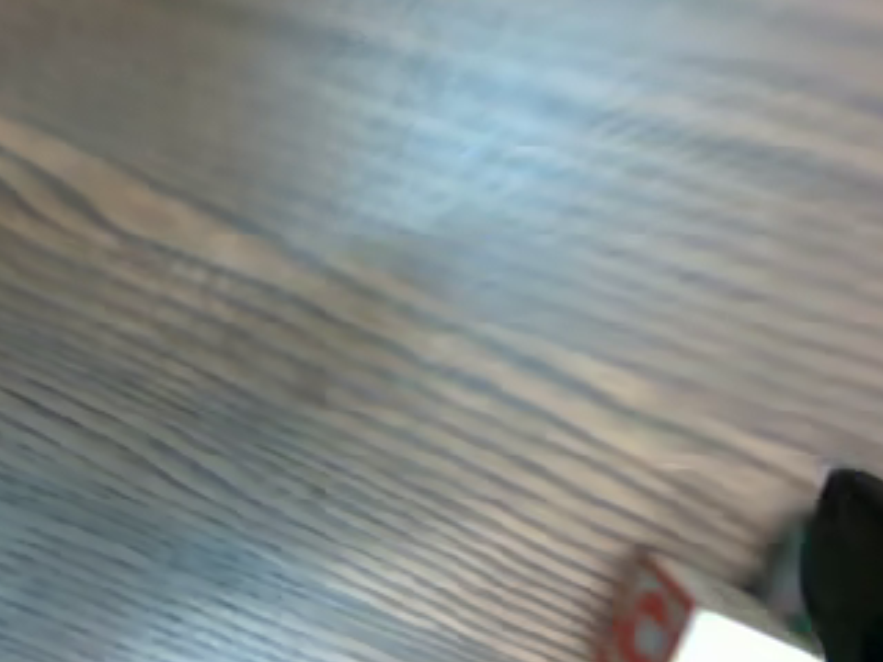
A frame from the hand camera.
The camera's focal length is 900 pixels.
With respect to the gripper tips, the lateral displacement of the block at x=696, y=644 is 7.6 centimeters right.
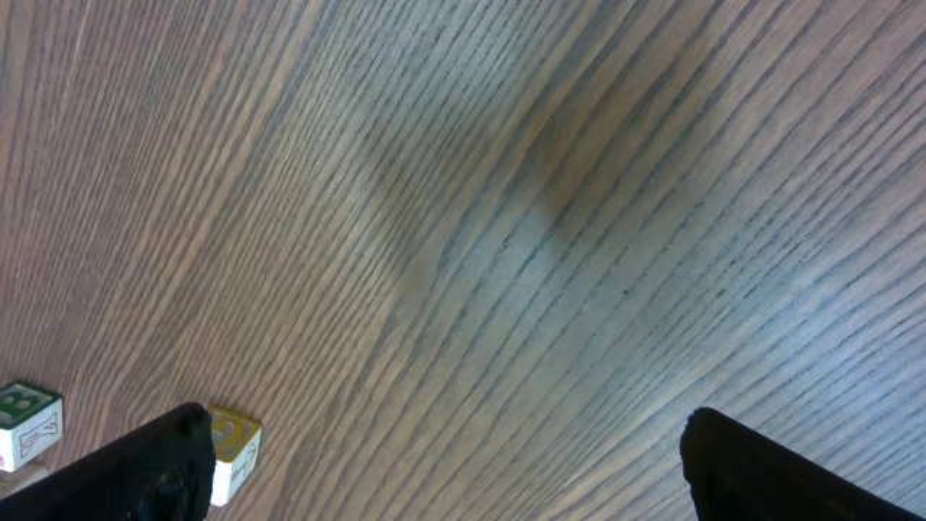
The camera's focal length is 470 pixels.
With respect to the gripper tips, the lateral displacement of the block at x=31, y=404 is 23.9 centimeters left.
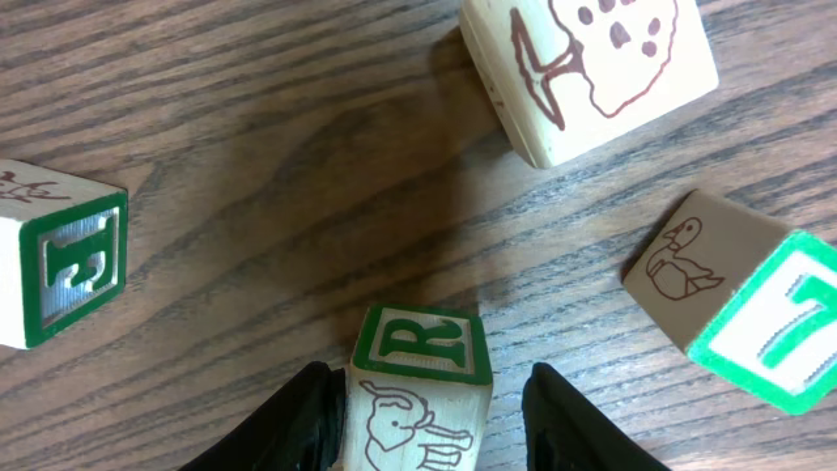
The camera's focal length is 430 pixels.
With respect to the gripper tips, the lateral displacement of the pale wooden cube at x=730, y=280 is 5.8 centimeters right.
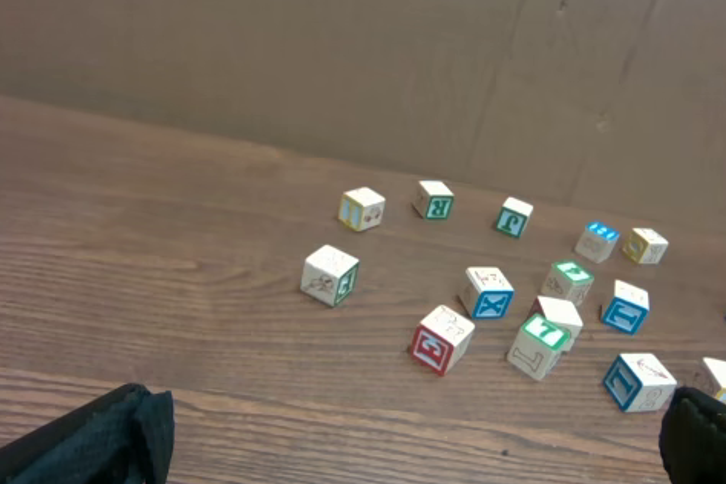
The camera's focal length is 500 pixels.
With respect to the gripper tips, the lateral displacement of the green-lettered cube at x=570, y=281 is 14.8 centimeters right.
